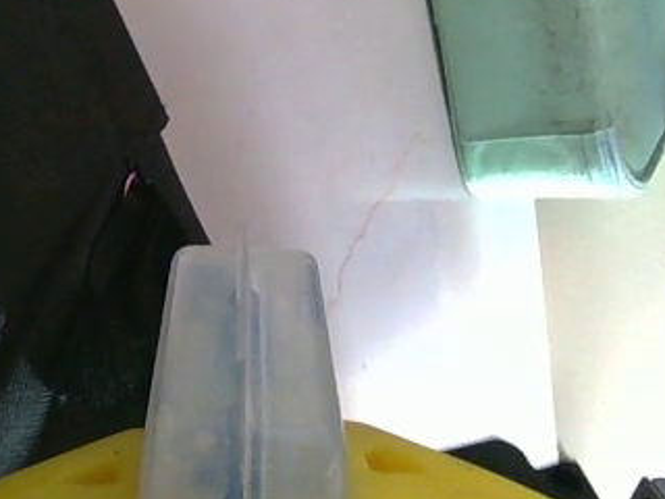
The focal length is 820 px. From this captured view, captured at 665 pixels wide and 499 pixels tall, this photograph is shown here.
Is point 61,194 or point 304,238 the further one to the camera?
point 304,238

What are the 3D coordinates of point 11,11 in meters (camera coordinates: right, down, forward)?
(-0.063, -0.046, 0.150)

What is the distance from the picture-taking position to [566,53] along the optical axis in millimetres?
434

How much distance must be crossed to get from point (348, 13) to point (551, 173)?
0.511 feet

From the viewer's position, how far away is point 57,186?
165 mm

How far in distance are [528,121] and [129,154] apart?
1.047 ft

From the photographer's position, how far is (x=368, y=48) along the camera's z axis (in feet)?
1.314

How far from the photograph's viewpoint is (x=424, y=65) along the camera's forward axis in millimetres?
455

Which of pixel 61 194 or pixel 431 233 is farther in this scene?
pixel 431 233

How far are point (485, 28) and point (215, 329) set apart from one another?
397 mm

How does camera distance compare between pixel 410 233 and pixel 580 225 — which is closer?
pixel 410 233

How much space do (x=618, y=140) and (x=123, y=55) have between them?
332 millimetres

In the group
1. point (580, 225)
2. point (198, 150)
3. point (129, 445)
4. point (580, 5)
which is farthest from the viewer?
point (580, 225)

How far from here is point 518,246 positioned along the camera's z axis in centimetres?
58.2

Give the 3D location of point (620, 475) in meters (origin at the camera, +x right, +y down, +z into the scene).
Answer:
(0.235, 0.184, 0.730)

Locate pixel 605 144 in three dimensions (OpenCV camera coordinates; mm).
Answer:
(142, -56, 444)

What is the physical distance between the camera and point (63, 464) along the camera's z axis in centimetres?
8.1

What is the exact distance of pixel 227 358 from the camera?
0.079m

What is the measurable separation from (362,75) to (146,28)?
0.150 meters

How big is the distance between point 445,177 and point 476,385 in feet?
0.436

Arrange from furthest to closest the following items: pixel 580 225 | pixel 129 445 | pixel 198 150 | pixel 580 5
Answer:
pixel 580 225
pixel 580 5
pixel 198 150
pixel 129 445

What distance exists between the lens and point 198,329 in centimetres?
8.2

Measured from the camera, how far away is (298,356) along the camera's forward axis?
8.1 centimetres
